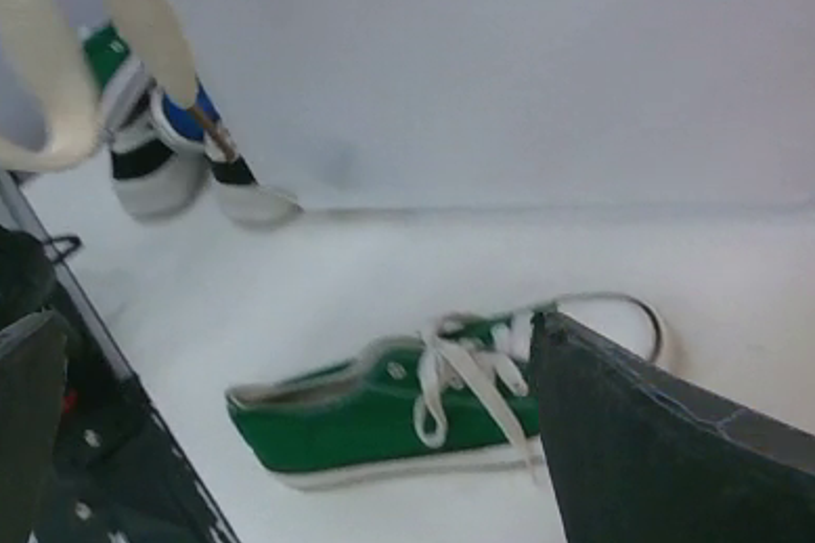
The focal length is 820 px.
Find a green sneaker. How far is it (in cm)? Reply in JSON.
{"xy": [432, 401], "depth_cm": 45.5}
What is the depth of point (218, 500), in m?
0.528
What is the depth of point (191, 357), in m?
0.611
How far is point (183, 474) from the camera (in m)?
0.549
